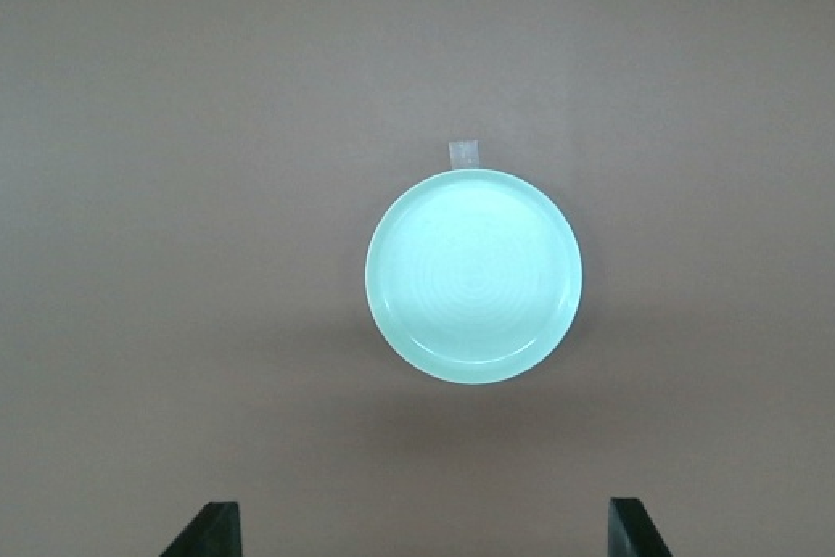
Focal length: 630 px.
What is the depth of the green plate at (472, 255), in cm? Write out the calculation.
True span ≈ 18.5 cm
Opposite edges: (366, 276), (581, 276)
Apparent span = 581 − 366 = 215 px
Depth = focal length × true span ÷ apparent span = 630 × 18.5 ÷ 215 = 54.2 cm
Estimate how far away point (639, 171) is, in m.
0.533
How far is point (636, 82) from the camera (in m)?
0.524
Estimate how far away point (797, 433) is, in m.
0.557
